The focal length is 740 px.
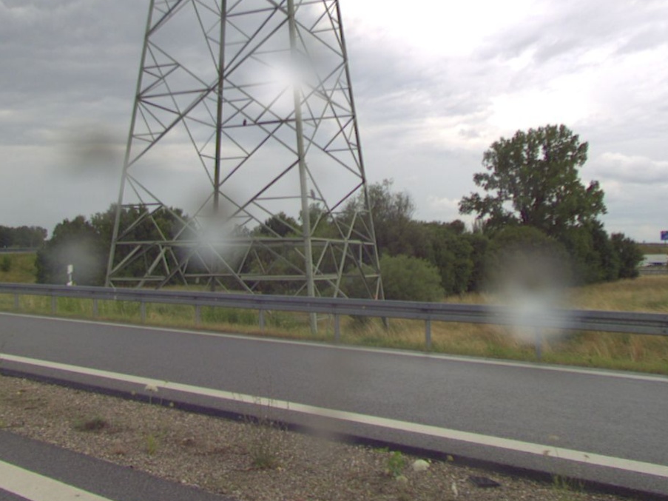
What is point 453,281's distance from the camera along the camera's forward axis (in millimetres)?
76067

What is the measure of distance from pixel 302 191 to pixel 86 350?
59.7 ft

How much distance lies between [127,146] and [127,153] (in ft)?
1.02

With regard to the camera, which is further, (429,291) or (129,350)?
(429,291)

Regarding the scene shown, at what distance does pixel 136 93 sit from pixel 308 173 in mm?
9110

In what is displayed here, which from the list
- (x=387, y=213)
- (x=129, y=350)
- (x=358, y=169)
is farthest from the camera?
(x=387, y=213)

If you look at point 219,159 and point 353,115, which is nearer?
point 353,115

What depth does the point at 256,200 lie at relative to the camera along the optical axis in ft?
98.2

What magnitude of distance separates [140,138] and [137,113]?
1.17 metres

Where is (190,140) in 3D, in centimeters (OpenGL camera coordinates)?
(-742, 548, -3740)

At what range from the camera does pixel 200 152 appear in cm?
3849

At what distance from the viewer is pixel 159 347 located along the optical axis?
12.4 metres

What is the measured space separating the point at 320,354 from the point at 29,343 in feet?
17.3

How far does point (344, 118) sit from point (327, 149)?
173cm

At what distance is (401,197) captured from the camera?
6200 centimetres

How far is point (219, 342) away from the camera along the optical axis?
13.8m

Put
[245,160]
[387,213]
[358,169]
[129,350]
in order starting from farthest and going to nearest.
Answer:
[387,213], [245,160], [358,169], [129,350]

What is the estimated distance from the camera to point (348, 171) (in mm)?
37696

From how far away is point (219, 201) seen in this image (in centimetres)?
4044

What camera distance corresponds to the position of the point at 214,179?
132 feet

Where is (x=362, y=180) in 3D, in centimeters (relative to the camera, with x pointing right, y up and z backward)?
(139, 349, -3770)

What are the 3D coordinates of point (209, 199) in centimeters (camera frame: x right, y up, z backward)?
(-682, 272, -3984)

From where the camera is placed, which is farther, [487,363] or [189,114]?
[189,114]
